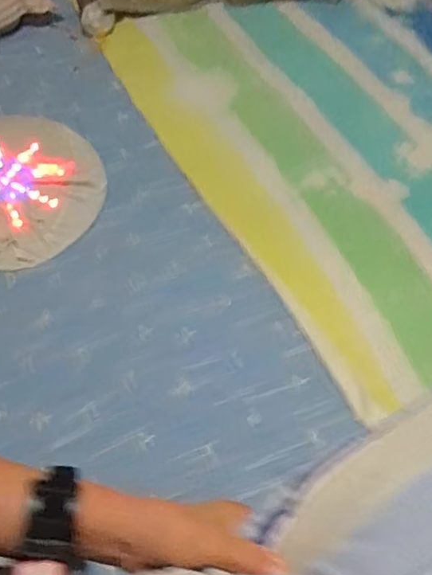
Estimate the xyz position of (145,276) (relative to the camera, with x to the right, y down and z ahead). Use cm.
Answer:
(-12.5, -1.6, 101.0)

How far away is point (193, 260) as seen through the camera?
1.057m

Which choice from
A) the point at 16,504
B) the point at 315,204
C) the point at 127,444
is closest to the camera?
the point at 16,504

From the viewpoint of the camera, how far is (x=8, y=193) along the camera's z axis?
104.7cm

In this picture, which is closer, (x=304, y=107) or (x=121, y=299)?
(x=121, y=299)

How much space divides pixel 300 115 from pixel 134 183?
0.560 metres

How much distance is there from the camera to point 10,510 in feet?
1.191

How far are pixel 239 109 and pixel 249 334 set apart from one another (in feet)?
2.512

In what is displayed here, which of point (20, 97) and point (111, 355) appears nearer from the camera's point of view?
point (111, 355)

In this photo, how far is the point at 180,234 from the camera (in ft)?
3.550

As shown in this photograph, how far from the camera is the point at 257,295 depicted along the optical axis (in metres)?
1.016

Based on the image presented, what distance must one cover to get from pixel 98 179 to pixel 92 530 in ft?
2.709

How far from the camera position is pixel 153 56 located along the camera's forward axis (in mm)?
1243

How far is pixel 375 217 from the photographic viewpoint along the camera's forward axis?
1.240 metres

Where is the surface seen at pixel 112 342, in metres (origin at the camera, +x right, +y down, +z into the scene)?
(-0.169, 0.091, 0.920)

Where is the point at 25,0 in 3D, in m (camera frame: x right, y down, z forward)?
(-0.416, -0.617, 1.290)

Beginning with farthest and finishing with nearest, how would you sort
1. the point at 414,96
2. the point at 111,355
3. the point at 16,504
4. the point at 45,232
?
1. the point at 414,96
2. the point at 45,232
3. the point at 111,355
4. the point at 16,504

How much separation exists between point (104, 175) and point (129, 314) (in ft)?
0.987

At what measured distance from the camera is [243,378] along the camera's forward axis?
90.8 cm

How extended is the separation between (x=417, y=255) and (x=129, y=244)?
0.598 metres

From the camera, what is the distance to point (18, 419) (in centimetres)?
81.0

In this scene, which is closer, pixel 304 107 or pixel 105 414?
pixel 105 414

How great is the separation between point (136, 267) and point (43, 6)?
699mm
